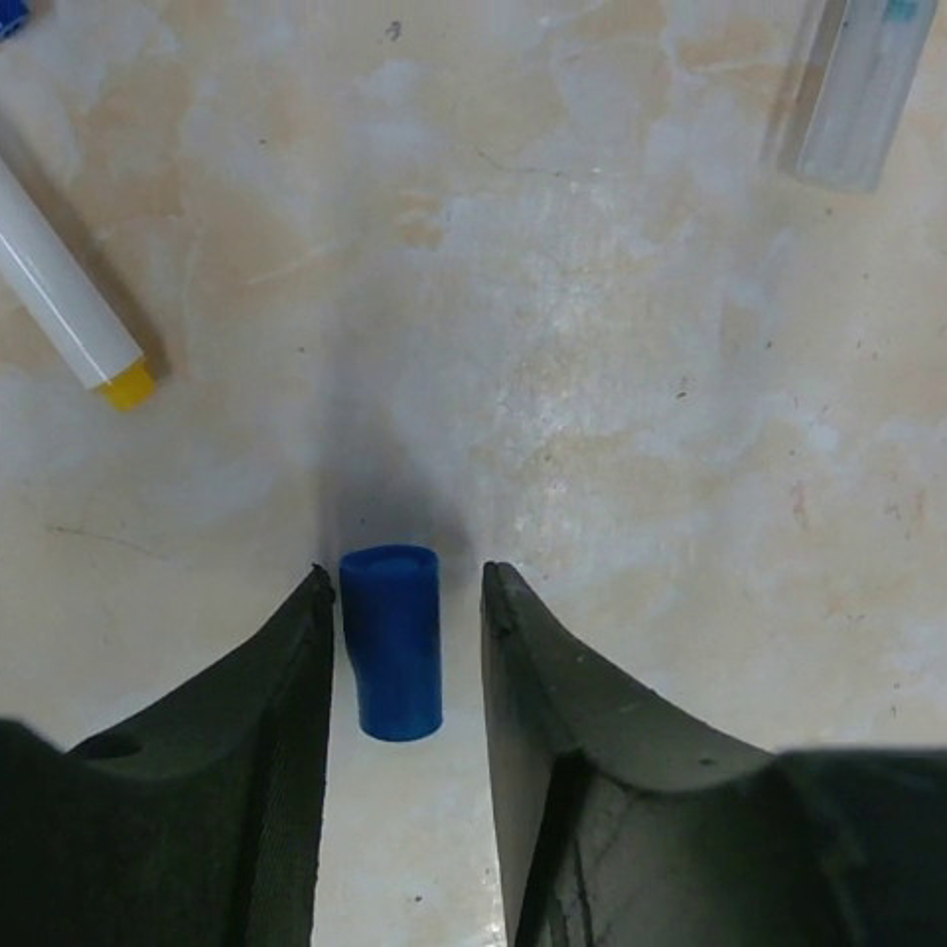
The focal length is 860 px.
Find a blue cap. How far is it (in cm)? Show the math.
Location: (389, 573)
Edge pixels: (389, 545), (393, 740)
Apparent size = √((393 - 389)² + (740 - 545)²) = 195 px
Physical size ≈ 3.4 cm
Distance from the camera = focal length × physical size / apparent size = 860 × 3.4 / 195 = 15.0 cm
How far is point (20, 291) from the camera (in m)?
0.119
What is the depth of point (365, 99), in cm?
12.7
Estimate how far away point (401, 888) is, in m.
0.179
